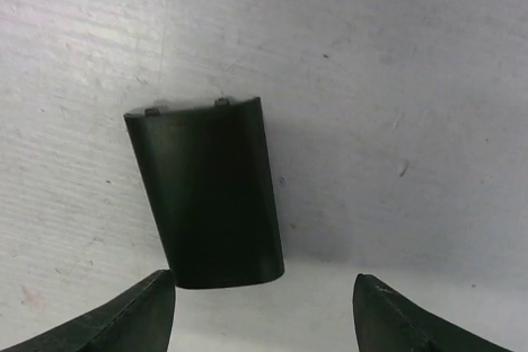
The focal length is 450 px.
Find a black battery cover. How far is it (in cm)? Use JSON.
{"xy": [208, 195], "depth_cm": 13.0}
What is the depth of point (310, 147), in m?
0.133
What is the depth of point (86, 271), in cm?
16.6
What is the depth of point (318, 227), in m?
0.151
